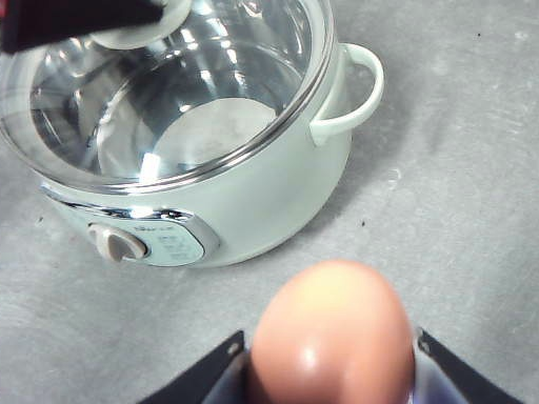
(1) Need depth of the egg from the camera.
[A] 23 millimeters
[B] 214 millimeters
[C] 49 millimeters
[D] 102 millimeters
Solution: D
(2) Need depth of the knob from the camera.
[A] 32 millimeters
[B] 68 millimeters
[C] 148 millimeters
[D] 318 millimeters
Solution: D
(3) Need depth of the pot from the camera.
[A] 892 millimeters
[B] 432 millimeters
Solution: B
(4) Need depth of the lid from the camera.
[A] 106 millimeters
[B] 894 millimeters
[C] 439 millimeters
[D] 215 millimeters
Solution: C
